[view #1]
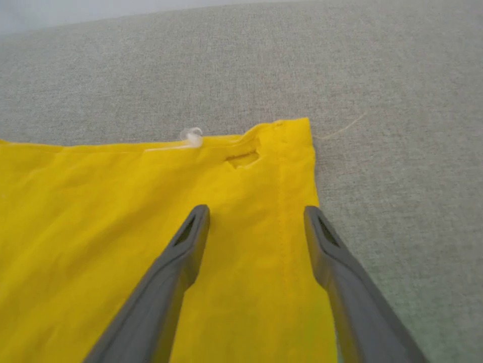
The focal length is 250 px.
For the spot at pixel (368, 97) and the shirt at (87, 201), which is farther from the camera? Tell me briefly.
The spot at pixel (368, 97).
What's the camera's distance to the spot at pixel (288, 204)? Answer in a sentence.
I'd say 111 mm.
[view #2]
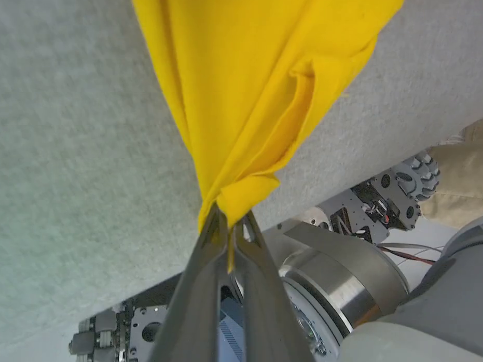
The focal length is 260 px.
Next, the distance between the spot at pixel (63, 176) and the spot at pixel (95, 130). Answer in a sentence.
That's roughly 15 mm.
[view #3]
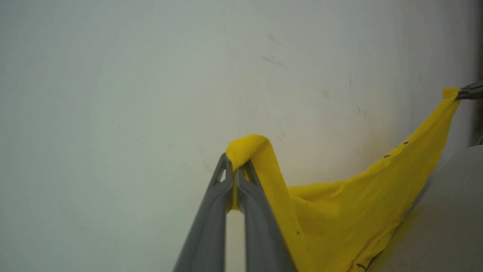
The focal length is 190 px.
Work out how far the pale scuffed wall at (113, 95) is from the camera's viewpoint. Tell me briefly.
About 158 mm from the camera.
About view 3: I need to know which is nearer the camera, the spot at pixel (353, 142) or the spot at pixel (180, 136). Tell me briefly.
Looks like the spot at pixel (180, 136).
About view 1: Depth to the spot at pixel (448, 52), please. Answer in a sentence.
I'd estimate 171 mm.
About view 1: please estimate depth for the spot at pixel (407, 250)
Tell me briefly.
Around 103 mm.
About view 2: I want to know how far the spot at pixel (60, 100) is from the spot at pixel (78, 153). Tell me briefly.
Roughly 14 mm in a straight line.
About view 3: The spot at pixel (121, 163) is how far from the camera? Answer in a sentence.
That's 164 mm.
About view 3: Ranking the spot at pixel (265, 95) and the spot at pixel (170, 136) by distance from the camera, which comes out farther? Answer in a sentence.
The spot at pixel (265, 95), it's more distant.
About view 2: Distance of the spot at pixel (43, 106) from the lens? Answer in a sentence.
Its depth is about 59 mm.
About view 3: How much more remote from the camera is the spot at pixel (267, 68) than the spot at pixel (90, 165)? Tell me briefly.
Around 58 mm deeper.
